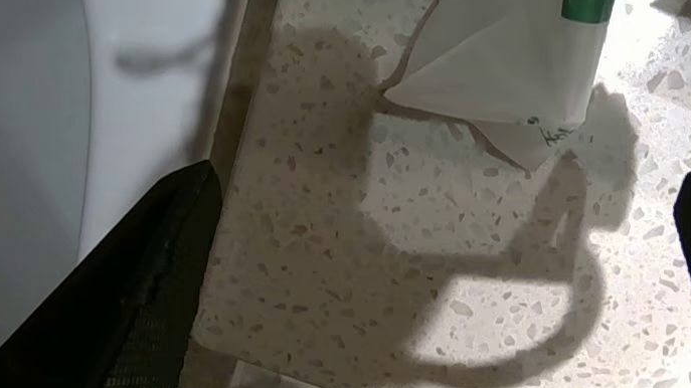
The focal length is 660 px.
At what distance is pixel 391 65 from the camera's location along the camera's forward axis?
0.17 m

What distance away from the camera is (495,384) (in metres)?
0.20

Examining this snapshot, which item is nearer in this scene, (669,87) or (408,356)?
(669,87)

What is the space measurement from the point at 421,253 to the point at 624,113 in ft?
0.22

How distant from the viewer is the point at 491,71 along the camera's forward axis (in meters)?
0.14

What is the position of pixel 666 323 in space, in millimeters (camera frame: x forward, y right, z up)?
(186, 95, -38)

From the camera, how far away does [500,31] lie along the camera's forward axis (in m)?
0.14

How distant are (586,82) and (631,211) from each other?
61 millimetres

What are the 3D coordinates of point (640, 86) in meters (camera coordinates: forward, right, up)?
(0.165, 0.076, 0.028)

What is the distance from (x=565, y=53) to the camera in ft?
0.43

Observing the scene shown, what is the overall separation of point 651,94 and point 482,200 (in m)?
0.05

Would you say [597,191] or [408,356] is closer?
[597,191]

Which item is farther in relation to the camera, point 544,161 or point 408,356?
point 408,356

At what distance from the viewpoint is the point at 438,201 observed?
186 millimetres

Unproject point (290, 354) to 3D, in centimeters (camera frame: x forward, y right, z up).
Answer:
(21.2, -1.8, -5.2)

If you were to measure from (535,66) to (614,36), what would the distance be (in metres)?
0.04

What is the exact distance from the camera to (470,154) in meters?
0.18

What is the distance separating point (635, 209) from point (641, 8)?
0.05 metres

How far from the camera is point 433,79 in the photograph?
13.7 centimetres

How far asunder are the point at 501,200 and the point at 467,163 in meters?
0.01

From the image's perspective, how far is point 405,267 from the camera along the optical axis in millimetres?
195
